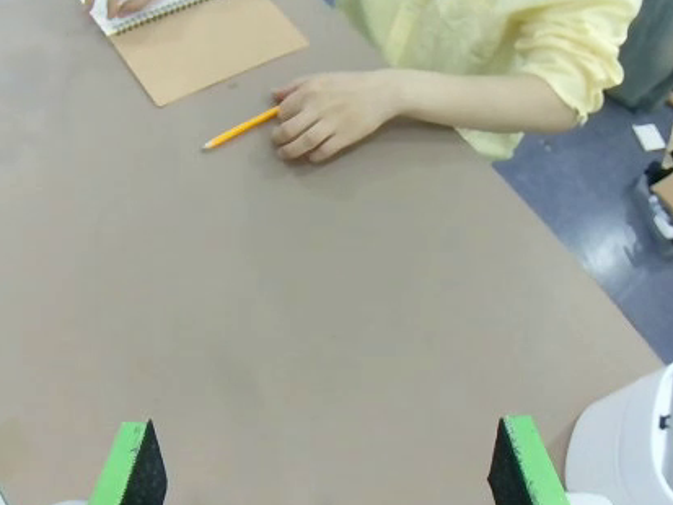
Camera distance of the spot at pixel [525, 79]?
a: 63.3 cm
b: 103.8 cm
a
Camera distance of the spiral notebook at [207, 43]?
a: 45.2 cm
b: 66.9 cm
b
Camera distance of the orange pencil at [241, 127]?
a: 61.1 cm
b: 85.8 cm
a
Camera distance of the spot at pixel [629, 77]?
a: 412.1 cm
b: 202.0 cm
b
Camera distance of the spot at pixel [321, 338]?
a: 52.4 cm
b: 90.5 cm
a
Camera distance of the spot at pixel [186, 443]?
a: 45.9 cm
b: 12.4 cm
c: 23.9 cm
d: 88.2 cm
a
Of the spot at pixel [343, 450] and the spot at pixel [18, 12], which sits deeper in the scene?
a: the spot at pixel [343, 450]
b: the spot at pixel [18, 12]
b
